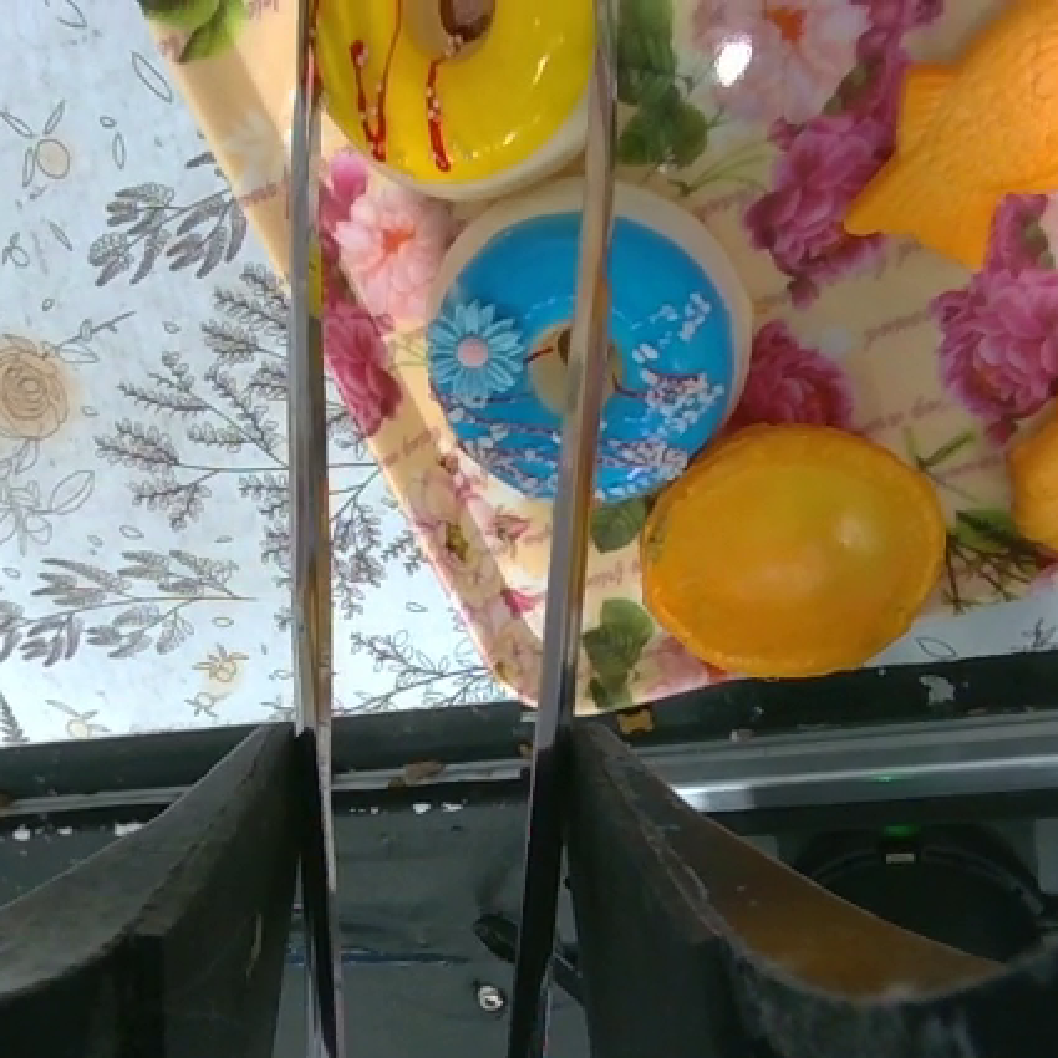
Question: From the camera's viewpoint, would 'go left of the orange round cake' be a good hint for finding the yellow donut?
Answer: yes

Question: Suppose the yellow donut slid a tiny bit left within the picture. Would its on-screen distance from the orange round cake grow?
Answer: yes

